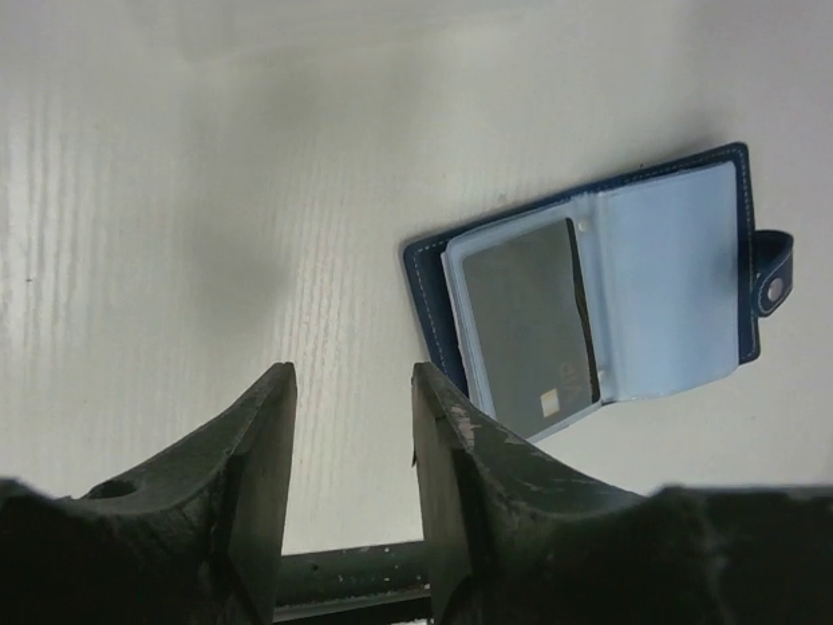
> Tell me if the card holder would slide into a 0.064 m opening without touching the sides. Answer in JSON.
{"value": false}
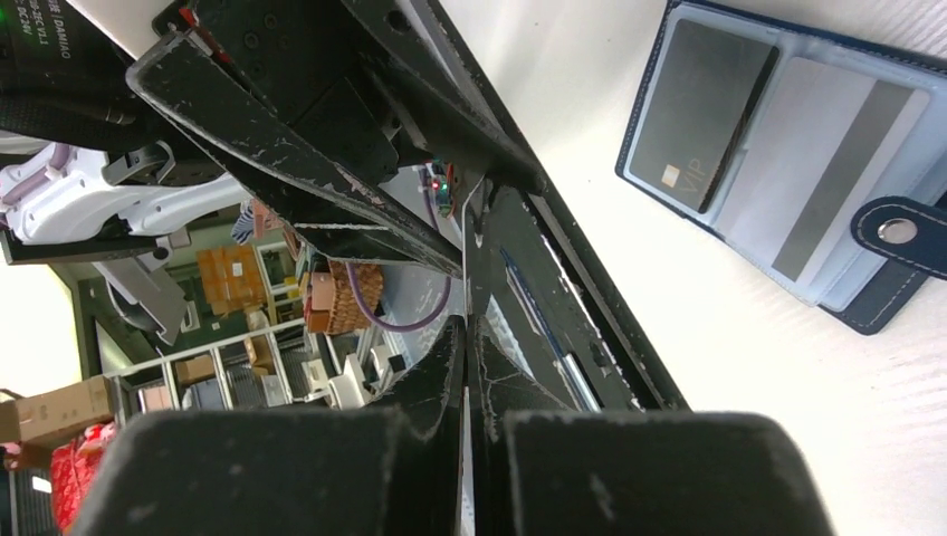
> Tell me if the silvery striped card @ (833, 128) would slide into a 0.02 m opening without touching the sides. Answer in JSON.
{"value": false}
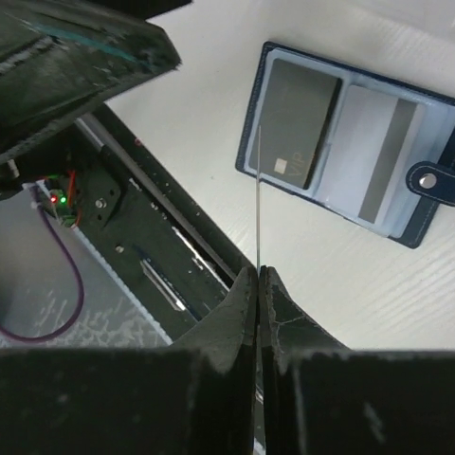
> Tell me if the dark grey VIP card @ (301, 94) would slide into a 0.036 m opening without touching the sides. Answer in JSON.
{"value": false}
